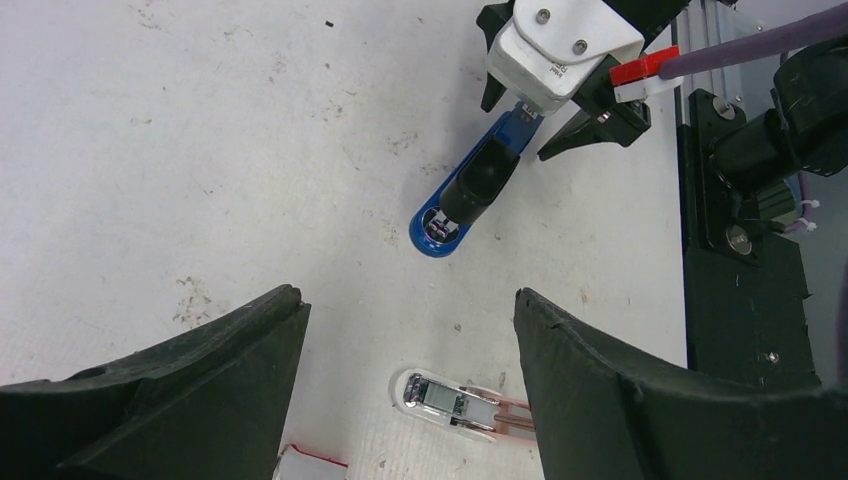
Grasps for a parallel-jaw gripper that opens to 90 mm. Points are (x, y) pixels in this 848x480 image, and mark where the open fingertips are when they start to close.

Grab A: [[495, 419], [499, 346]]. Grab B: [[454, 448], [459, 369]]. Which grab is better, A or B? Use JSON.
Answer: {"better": "B", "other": "finger_hits_object"}

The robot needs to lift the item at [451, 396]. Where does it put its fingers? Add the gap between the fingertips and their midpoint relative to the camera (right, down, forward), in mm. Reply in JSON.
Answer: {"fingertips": [[450, 445], [466, 376]], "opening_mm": 41, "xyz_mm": [23, 100, 262]}

